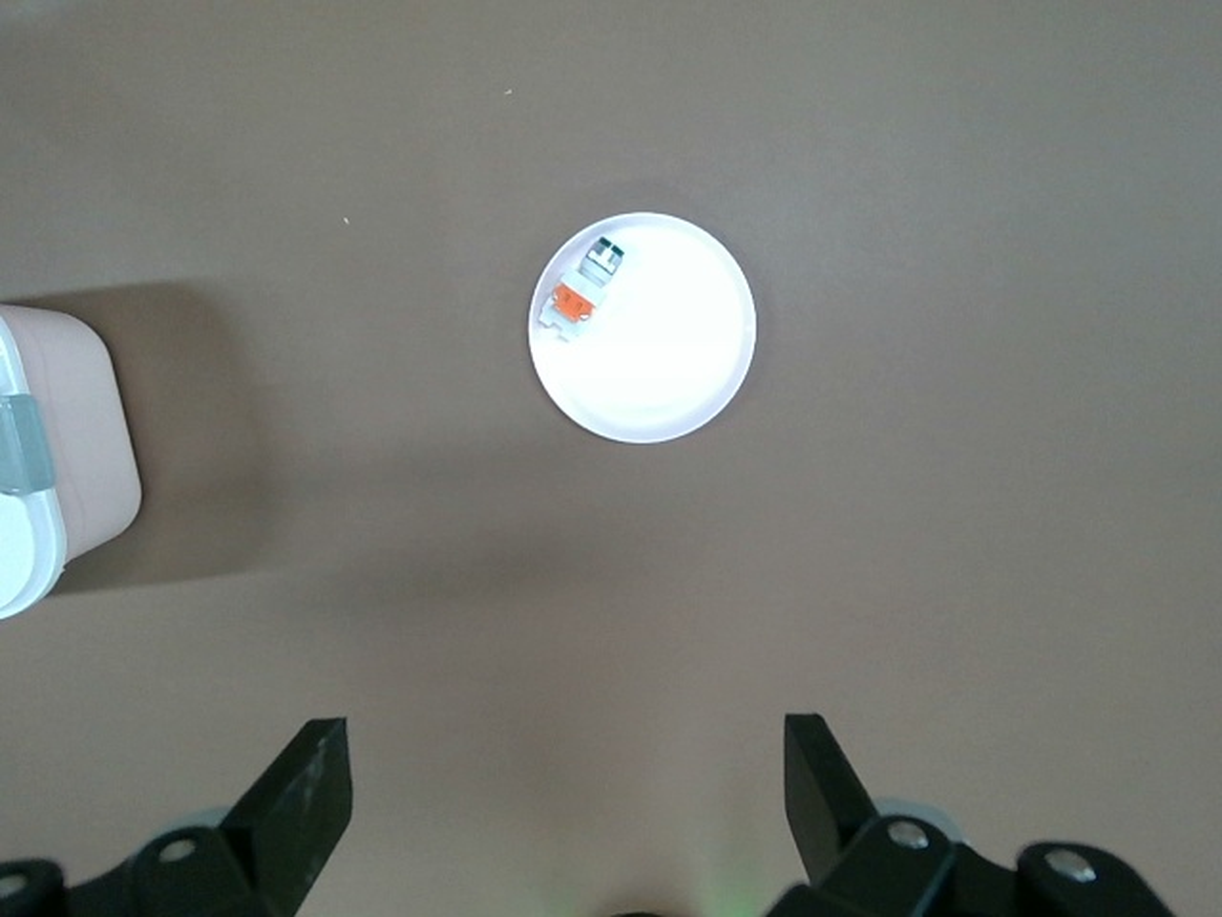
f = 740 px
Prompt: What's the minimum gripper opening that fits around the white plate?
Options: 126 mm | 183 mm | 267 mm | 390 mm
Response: 183 mm

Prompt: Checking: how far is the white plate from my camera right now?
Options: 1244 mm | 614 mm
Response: 614 mm

